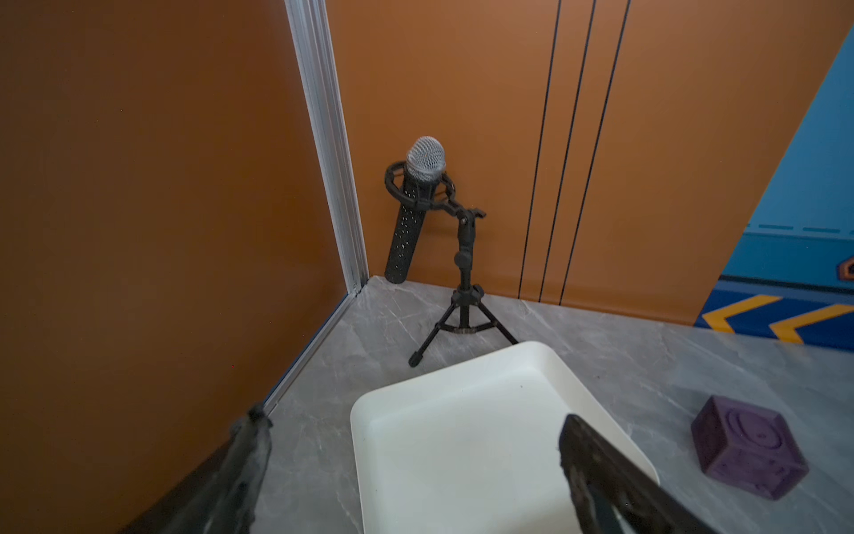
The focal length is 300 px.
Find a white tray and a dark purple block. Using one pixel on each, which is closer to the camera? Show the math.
White tray: pixel (455, 434), depth: about 35.4 cm
Dark purple block: pixel (748, 453), depth: about 28.4 cm
Compare the depths: 28.4 < 35.4
Closer: dark purple block
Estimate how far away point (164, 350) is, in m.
0.330
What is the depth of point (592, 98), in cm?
41.4
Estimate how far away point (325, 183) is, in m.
0.555
